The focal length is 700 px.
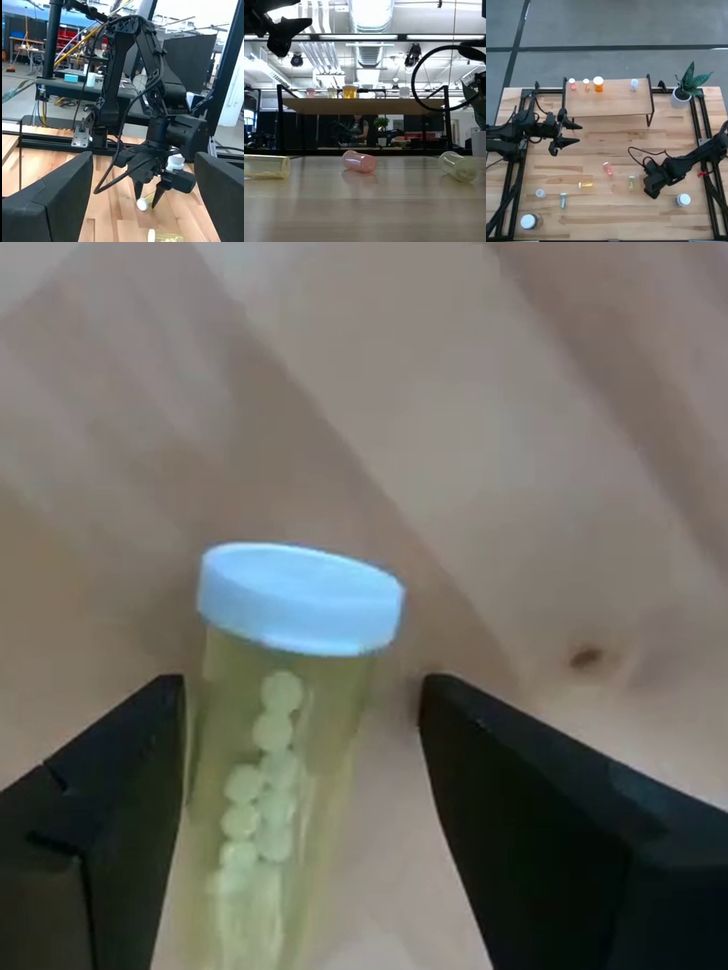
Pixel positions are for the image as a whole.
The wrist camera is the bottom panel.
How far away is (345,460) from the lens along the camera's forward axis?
102 mm

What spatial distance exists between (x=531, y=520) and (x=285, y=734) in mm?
47

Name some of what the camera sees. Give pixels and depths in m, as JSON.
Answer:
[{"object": "pale yellow medicine bottle", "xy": [270, 773], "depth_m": 0.102}, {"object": "white cap", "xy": [302, 598], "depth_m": 0.091}]

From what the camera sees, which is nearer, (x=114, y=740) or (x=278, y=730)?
(x=114, y=740)

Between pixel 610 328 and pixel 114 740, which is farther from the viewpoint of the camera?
pixel 610 328

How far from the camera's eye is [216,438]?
100 mm

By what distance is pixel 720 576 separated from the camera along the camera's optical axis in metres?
0.110

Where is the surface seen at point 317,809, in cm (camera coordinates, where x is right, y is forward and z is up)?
(-0.7, 10.7, -3.1)

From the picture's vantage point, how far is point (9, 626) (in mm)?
105

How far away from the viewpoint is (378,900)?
120 millimetres

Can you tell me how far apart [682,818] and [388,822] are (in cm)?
5.6

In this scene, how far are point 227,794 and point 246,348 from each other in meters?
0.065

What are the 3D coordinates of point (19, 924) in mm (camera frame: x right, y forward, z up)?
(-22, 42, -20)

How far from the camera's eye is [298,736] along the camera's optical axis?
101 mm

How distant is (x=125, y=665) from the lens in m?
0.107

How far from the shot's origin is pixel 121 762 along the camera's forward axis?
0.071 meters

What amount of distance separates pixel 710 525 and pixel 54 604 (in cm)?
9.8
